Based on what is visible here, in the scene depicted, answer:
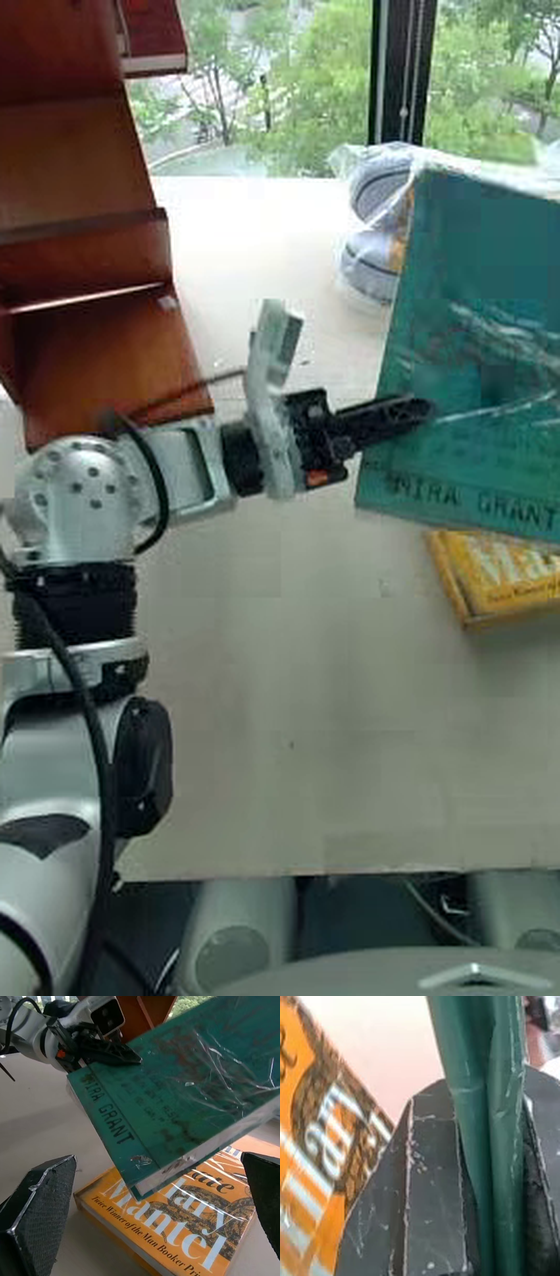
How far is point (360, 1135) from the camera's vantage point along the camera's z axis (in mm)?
269

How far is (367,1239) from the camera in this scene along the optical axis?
64 mm

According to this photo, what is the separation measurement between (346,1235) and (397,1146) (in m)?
0.013

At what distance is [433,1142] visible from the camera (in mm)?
71

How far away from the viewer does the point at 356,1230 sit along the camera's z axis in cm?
6.6

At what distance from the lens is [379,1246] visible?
6.3 centimetres

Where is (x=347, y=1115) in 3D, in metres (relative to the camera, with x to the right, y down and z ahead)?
(-0.034, -0.010, 0.266)

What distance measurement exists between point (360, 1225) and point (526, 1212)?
0.064ft

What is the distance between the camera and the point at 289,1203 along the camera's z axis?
208 millimetres

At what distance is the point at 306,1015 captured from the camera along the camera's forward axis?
26.8 centimetres

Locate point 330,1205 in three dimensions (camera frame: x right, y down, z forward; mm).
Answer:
(-35, 27, 228)

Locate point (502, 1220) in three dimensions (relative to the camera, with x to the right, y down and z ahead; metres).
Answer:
(0.010, 0.010, 0.068)

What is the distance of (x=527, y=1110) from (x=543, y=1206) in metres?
0.015

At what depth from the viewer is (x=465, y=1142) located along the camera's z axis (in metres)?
0.068

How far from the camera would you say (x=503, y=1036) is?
63 mm
